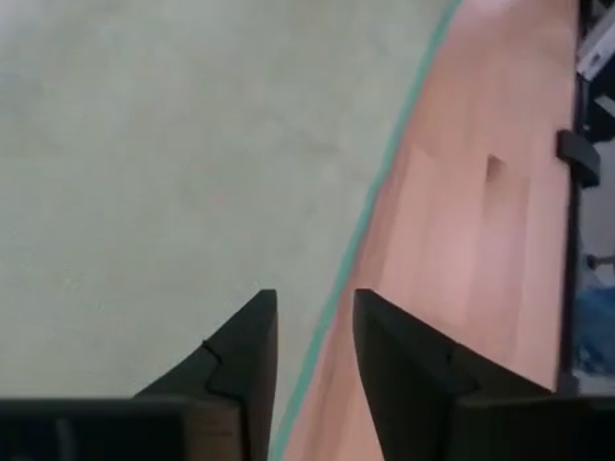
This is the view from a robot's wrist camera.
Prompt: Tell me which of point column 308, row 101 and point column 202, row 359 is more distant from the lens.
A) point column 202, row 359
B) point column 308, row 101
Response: B) point column 308, row 101

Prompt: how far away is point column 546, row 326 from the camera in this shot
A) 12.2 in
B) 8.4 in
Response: A) 12.2 in

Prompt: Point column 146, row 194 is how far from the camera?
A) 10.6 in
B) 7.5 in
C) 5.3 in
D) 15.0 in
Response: B) 7.5 in

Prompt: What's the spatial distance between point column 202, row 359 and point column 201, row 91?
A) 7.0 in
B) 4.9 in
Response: A) 7.0 in

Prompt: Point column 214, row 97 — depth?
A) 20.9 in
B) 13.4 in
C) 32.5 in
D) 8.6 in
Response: D) 8.6 in

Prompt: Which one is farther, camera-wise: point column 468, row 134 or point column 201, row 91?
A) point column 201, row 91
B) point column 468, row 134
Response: B) point column 468, row 134

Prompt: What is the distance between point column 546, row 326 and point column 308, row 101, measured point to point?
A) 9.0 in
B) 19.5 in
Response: A) 9.0 in

